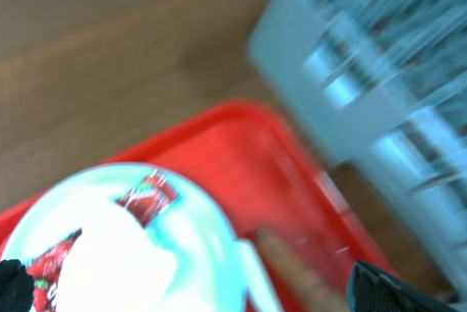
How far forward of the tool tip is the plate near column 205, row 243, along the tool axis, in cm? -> About 14.4 cm along the axis.
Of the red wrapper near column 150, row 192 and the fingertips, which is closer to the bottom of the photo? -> The fingertips are nearer the bottom of the photo than the red wrapper near column 150, row 192.
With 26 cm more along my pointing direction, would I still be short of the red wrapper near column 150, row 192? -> no
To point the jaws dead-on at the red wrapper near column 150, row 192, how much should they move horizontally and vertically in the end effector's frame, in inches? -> It's 1.3 in to the left and 2.9 in down in the gripper's frame.
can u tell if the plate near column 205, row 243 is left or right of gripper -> right
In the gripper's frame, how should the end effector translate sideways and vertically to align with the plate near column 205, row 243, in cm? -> The sideways and vertical offset from the gripper's axis to the plate near column 205, row 243 is 1.3 cm to the right and 10.9 cm down.
